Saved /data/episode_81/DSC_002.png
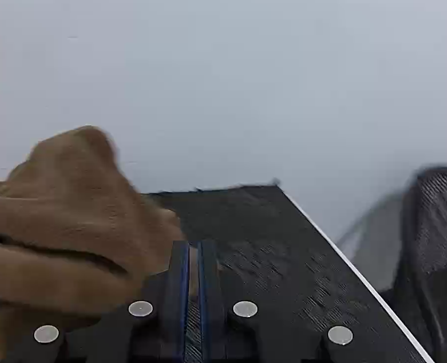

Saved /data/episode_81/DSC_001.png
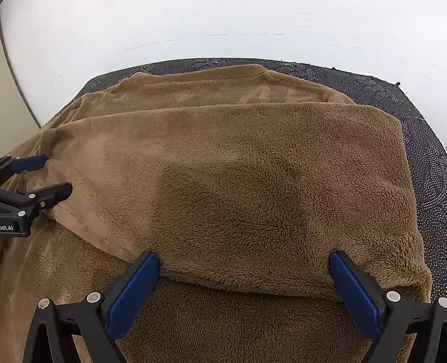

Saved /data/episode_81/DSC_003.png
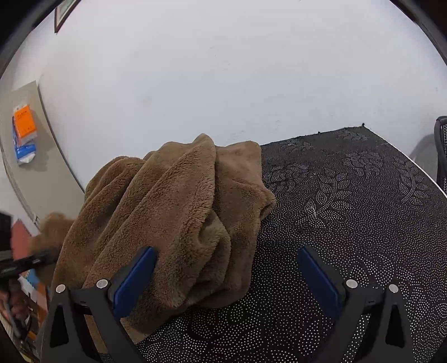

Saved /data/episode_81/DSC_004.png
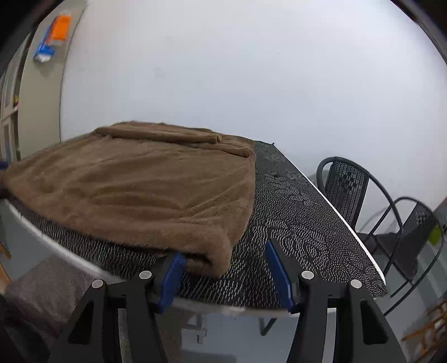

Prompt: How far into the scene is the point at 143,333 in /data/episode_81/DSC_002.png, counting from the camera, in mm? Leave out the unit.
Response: 68

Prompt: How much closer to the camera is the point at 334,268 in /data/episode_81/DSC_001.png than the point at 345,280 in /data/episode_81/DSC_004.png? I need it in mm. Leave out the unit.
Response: 31

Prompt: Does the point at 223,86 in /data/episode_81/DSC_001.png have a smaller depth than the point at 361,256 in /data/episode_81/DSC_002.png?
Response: yes

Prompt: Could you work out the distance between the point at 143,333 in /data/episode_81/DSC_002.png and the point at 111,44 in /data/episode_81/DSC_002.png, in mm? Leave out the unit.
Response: 473

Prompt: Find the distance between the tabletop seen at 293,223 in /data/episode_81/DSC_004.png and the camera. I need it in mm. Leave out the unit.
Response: 191

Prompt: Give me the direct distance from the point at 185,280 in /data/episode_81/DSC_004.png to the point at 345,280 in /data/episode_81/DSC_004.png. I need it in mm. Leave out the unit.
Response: 141

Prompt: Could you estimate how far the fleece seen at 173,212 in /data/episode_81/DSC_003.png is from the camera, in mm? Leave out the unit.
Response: 108

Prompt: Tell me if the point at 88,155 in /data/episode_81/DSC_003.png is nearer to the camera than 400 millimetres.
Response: no

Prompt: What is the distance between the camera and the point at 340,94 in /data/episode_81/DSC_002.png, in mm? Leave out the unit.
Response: 540

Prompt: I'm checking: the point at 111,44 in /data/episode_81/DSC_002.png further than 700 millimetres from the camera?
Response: no

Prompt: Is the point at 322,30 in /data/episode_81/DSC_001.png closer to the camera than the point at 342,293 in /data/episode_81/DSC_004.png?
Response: no

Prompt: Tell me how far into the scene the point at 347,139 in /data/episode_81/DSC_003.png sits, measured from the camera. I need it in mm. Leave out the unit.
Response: 295

